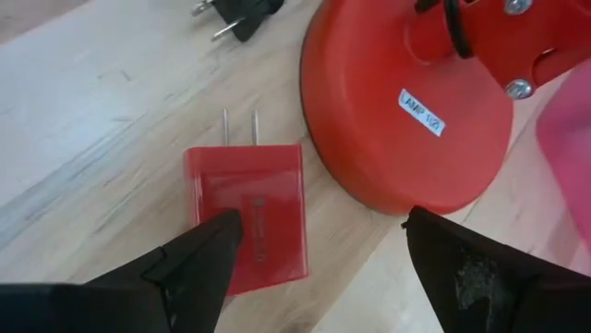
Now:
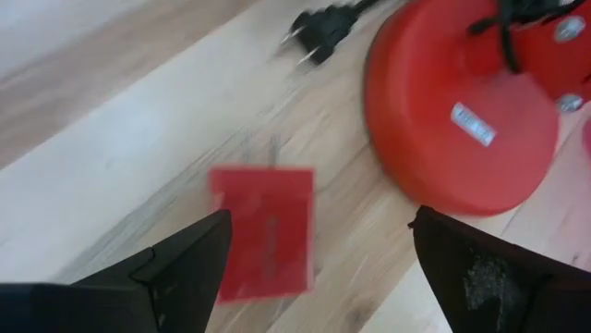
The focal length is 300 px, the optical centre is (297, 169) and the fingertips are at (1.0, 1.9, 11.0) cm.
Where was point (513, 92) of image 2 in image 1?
[463, 78]
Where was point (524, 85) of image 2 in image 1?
[474, 70]
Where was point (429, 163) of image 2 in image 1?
[373, 156]
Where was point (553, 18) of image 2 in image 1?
out of view
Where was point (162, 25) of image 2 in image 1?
out of view
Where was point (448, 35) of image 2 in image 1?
[393, 13]
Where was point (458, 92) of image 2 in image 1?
[404, 79]
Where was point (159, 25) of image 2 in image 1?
out of view
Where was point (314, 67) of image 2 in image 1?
[240, 44]
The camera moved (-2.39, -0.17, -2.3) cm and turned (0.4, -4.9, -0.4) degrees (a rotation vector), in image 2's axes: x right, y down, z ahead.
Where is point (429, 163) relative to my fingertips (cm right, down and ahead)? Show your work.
Match in image 1: (373, 156)
Lens distortion: small
With the camera's turn undone = (373, 156) rotated by (-0.4, 4.9, 0.4) degrees = (401, 158)
Parallax in x = 401 - 429 = -28 px
Pixels from centre = 401 - 297 = 104 px
Depth = (focal length * move right - pixels from centre * move ahead) / parallax = (300 * (-2.39) - 104 * (-2.3)) / (-28) = (-717 - (-239.2)) / (-28) = -477.8 / (-28) = 17.1 cm
Right of the camera = (x - centre x) * depth / focal length = (429 - 297) * 17.1 / 300 = 7.5 cm
Down from the camera = (y - centre y) * depth / focal length = (163 - 169) * 17.1 / 300 = -0.3 cm
From the fingertips = (right, down, depth) - fingertips = (7.5, -0.3, 17.1) - (1.0, 1.9, 11.0) = (6.5, -2.2, 6.1) cm
Is that point where the fingertips would close? no
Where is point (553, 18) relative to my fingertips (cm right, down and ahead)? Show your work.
Match in image 1: out of view, so can't triangulate
Depth by eye: about 13.3 cm
Right of the camera: about 11.5 cm
Down from the camera: about -6.7 cm
From the fingertips = (right, down, depth) - fingertips = (11.5, -6.7, 13.3) - (1.0, 1.9, 11.0) = (10.5, -8.6, 2.3) cm
Is that point where the fingertips would close? no
